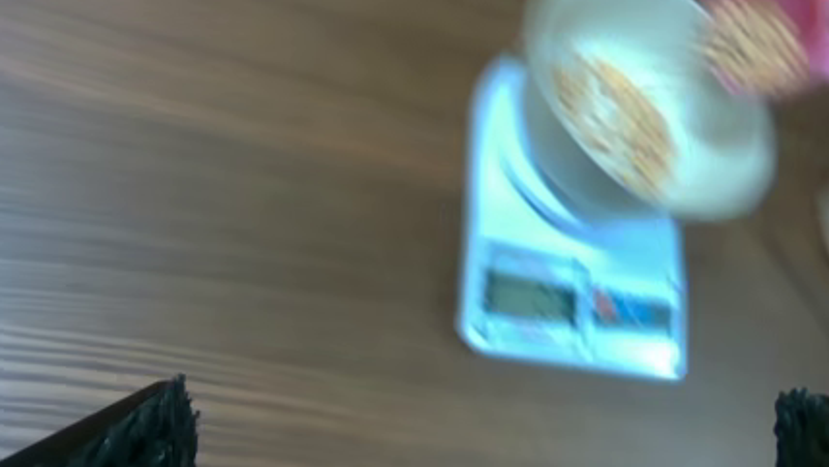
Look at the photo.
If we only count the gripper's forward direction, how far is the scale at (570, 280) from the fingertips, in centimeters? 25.5
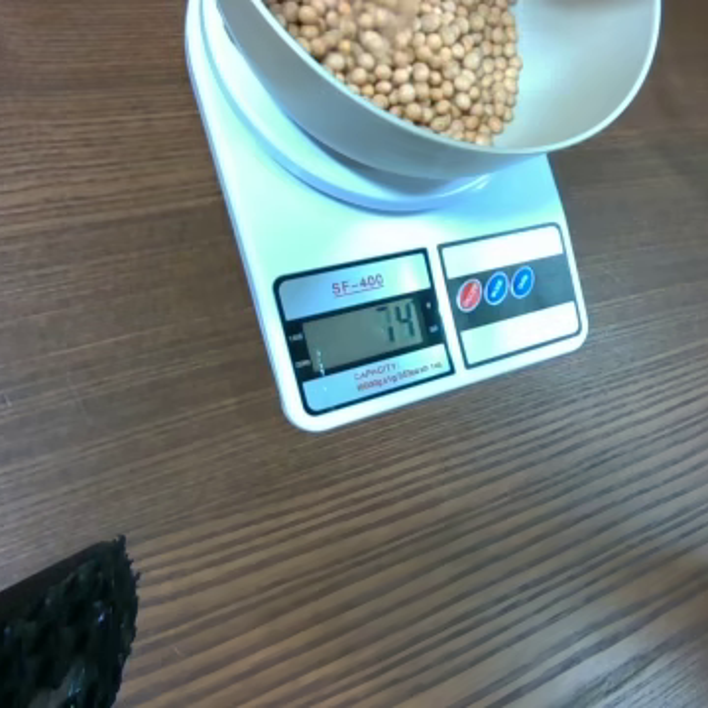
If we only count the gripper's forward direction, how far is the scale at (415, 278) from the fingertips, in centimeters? 18.6
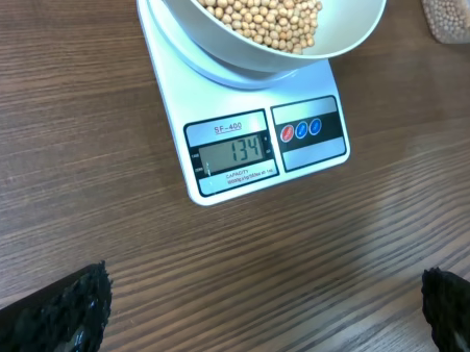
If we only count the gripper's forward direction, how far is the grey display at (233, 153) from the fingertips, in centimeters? 16.6
